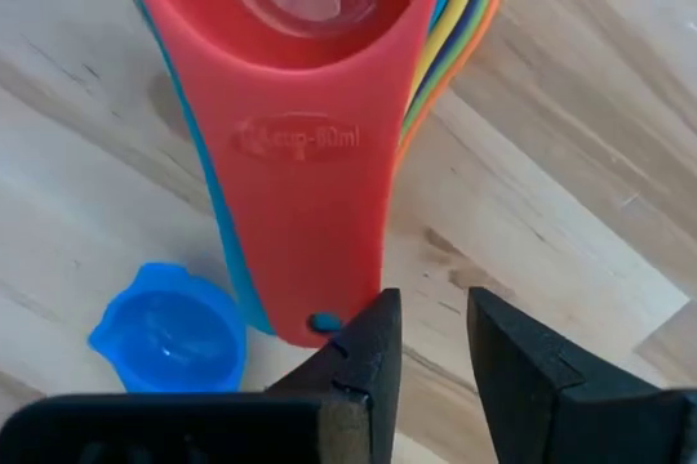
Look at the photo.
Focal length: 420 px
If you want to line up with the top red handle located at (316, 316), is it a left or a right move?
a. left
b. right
a. left
